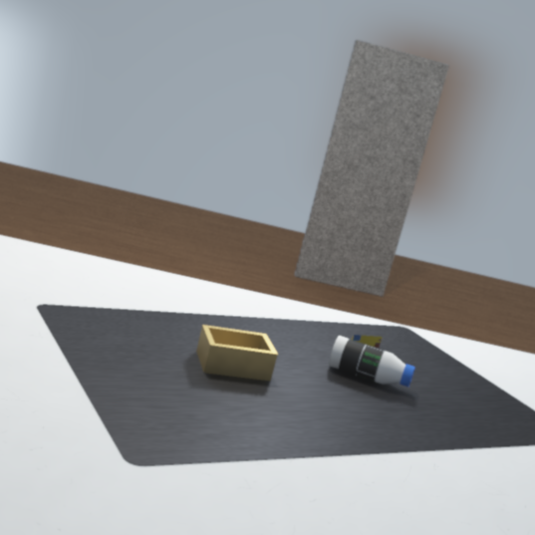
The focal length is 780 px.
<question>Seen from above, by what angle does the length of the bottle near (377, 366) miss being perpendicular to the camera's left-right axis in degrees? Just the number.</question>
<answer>74</answer>
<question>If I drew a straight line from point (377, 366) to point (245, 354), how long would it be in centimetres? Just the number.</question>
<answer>20.1</answer>
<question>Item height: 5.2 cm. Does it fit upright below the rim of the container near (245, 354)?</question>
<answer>no</answer>
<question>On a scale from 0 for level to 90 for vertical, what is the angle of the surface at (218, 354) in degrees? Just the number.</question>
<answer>90</answer>
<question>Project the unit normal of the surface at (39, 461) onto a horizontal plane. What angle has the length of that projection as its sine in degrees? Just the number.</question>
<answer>0</answer>
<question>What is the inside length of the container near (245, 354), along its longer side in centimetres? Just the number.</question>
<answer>7.6</answer>
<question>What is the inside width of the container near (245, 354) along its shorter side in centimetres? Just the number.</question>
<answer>5.6</answer>
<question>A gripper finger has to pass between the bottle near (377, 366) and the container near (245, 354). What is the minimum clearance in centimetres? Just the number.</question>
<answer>9.9</answer>
